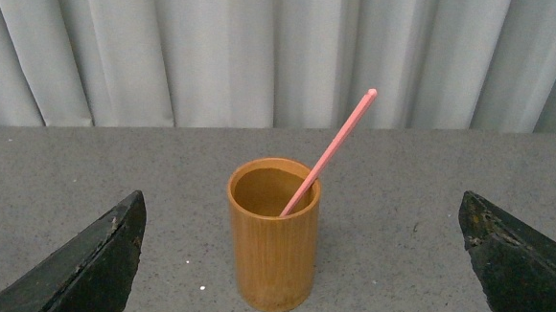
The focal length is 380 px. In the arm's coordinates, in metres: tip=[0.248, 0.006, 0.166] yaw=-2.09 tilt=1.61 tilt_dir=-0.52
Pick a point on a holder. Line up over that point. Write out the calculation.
Holder: pixel (275, 234)
Going straight down, the gripper lands: below the image
Error right in the image ≈ -0.004 m
Error up in the image ≈ 0.152 m
Image right, in the arm's axes = (cos(yaw), sin(yaw)) = (cos(-2.09), sin(-2.09)) = (-0.496, -0.868)
Image up, in the arm's axes = (-sin(yaw), cos(yaw)) = (0.868, -0.496)
Move = error right × image right + error up × image up = -0.004 × (-0.496, -0.868) + 0.152 × (0.868, -0.496) = (0.134, -0.072) m
Target = tip + move = (0.248, 0.006) + (0.134, -0.072) = (0.382, -0.066) m
Length of the move = √(0.134² + (-0.072)²) = 0.152 m
Lined up to begin with (within 0.02 m)? 0.152 ≥ 0.02, so no
